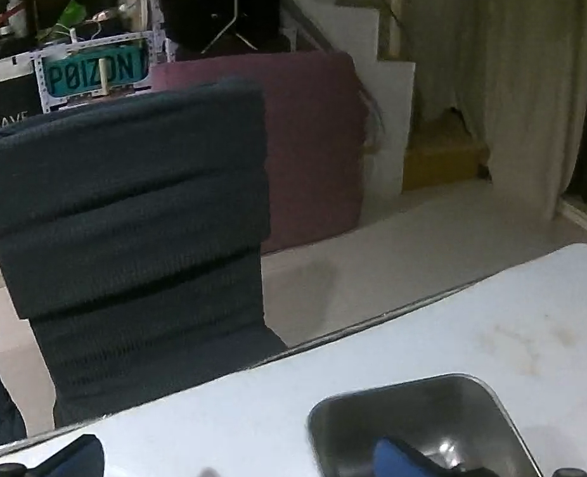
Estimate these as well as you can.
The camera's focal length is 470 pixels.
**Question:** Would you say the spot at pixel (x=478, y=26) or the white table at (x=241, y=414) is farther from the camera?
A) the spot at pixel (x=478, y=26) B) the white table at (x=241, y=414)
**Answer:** A

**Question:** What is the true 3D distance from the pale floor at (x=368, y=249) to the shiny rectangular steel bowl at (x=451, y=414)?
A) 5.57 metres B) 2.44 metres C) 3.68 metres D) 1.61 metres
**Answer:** D

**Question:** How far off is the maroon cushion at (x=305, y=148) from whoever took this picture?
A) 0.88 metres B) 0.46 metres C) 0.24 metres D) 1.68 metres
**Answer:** D

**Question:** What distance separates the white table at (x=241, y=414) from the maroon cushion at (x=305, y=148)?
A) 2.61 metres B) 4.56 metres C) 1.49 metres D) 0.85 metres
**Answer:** C

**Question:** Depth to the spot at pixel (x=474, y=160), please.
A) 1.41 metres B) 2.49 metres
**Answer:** B

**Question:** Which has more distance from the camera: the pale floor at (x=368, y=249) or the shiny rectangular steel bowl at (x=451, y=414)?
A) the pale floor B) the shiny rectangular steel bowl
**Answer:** A

